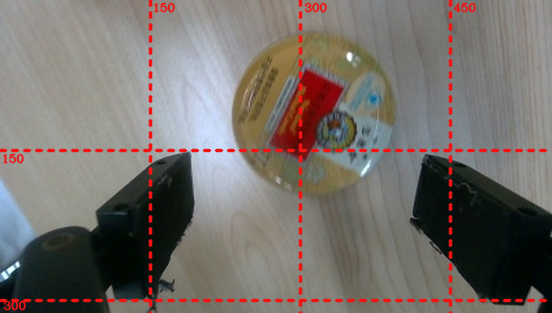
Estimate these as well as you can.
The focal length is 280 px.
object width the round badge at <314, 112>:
68 millimeters
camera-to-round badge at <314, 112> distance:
119 millimeters
